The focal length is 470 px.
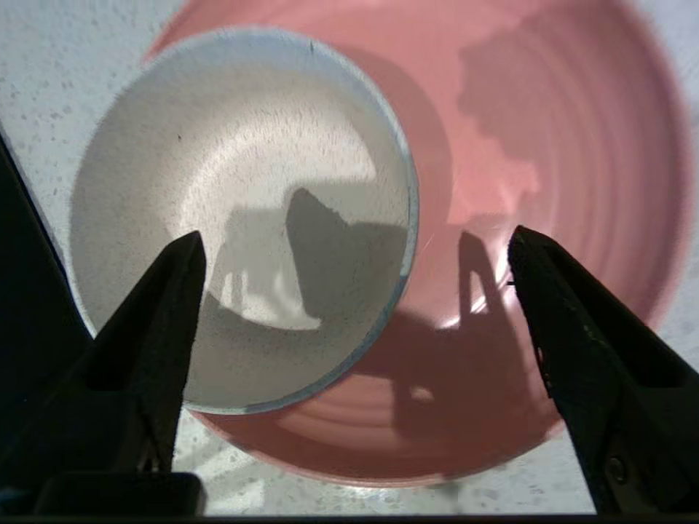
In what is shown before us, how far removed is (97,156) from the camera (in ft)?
0.508

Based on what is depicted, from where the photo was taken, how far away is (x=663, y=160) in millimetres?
150

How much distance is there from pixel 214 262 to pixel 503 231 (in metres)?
0.110

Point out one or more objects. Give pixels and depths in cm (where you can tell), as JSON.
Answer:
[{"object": "pink plate", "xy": [580, 146]}, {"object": "white bowl", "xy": [242, 219], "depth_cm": 18.5}]

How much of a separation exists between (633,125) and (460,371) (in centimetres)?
9.8

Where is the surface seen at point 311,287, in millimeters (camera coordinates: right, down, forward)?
(-14, 9, 176)

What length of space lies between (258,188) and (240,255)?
0.027 meters

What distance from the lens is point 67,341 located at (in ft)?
0.696

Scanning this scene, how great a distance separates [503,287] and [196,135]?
12.6cm

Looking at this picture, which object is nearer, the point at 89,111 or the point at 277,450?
the point at 277,450

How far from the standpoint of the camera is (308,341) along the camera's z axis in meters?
0.171

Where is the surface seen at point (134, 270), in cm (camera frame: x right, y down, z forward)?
(-8.0, 0.3, 17.2)

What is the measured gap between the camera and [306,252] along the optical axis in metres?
0.178

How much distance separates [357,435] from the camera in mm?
172

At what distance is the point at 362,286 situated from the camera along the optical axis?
169 mm

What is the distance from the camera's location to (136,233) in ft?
0.571
